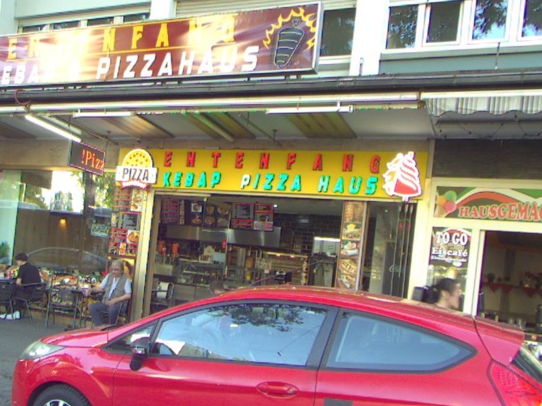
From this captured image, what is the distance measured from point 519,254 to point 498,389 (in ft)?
36.7

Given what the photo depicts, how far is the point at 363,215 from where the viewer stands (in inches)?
388

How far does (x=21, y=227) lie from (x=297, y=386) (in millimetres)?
9948

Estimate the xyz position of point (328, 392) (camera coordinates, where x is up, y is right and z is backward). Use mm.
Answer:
(-1061, 321, -3795)

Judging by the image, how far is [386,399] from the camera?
3.74 metres

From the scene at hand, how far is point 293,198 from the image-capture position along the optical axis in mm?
10145

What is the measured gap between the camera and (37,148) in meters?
11.8

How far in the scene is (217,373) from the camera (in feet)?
13.1

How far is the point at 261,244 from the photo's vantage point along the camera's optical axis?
15.5 m

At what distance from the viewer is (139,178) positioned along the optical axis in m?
10.8

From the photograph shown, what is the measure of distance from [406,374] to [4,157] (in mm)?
10181

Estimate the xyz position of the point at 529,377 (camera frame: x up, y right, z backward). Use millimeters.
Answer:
(-925, 1376, -3784)

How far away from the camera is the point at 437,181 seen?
953 centimetres

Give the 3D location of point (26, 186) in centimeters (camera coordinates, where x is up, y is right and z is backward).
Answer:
(37, -493, -1241)

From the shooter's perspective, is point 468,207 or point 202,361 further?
point 468,207

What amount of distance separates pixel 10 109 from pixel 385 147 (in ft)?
18.3

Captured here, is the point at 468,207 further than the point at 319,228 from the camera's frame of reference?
No

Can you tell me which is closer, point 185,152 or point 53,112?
point 53,112

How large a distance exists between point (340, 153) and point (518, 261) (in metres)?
6.10

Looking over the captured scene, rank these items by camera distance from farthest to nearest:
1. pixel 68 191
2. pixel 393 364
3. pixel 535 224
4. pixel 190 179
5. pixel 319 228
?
pixel 319 228, pixel 68 191, pixel 190 179, pixel 535 224, pixel 393 364

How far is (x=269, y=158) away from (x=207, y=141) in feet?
3.70

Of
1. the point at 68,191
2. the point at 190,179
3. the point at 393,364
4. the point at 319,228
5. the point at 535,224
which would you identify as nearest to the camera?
the point at 393,364

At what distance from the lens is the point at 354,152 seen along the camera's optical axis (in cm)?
991
